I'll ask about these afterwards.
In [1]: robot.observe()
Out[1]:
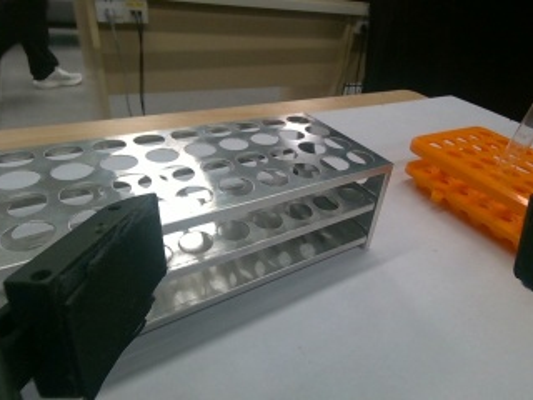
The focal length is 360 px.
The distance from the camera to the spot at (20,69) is 2.74m.
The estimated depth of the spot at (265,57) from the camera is 1.71m.
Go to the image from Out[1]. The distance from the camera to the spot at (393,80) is 1.53m.
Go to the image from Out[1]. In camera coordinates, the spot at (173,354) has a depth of 0.19m.
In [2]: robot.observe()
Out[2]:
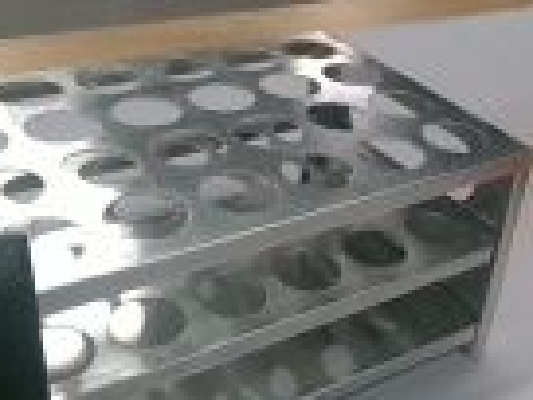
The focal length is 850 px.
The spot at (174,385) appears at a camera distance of 0.21m.
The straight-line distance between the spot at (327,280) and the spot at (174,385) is 0.05m.
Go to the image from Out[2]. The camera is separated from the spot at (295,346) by 0.23m.
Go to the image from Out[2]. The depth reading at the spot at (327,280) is 0.21m.
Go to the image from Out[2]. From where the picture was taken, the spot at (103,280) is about 0.17m away.
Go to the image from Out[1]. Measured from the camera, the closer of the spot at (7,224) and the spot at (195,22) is the spot at (7,224).
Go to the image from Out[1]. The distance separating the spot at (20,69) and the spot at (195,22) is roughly 1.93m.
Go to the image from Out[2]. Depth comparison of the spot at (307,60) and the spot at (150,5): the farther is the spot at (150,5).
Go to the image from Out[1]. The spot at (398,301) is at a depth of 0.23m.
